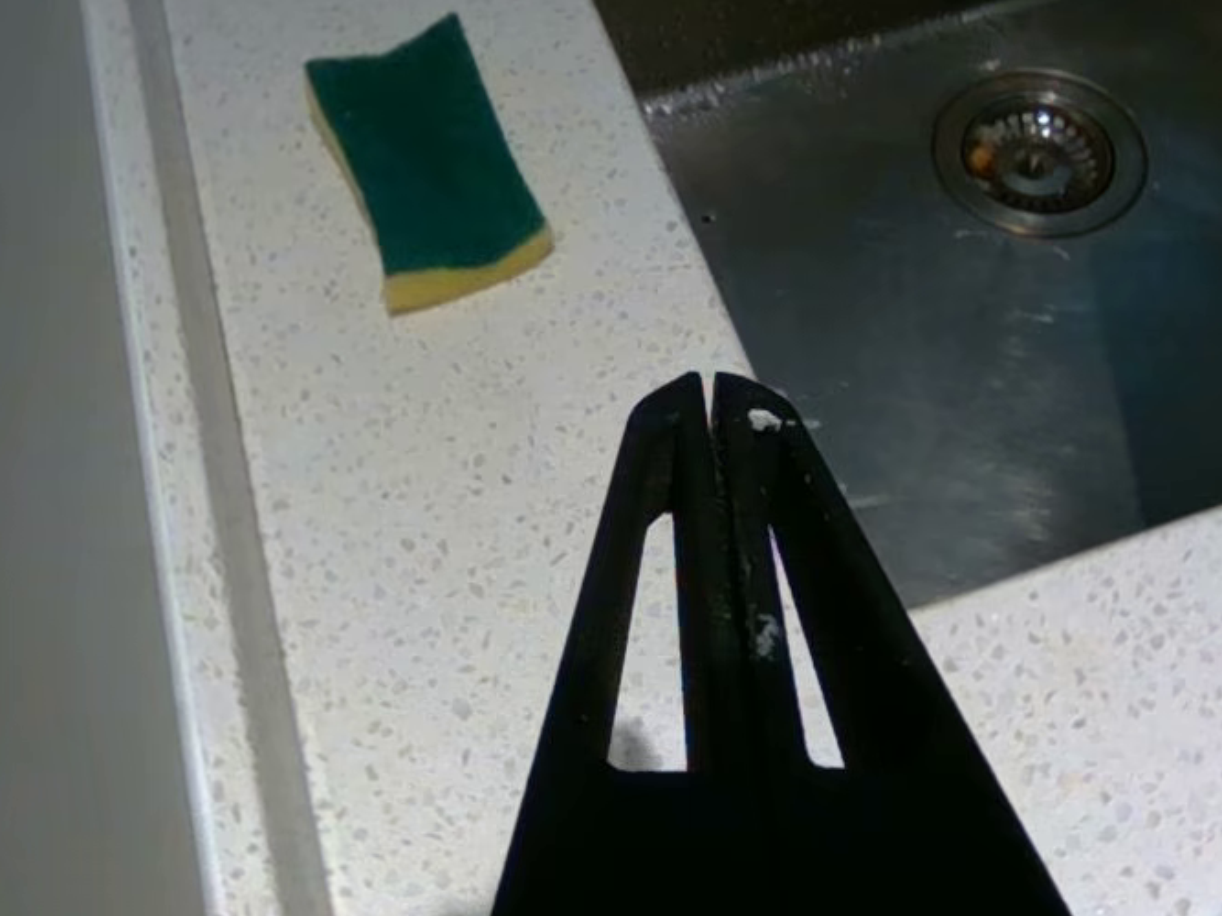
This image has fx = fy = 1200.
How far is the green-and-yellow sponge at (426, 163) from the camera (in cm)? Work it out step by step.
Real size ≈ 5.1 cm
Edges: (355, 191), (504, 135)
Size in the image = sqrt((504 - 355)^2 + (191 - 135)^2) = 159 px
Depth = focal length * real size / size in the image = 1200 * 5.1 / 159 = 38.5 cm
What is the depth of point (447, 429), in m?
0.364
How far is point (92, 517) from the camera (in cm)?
28.2
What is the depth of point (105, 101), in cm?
37.7
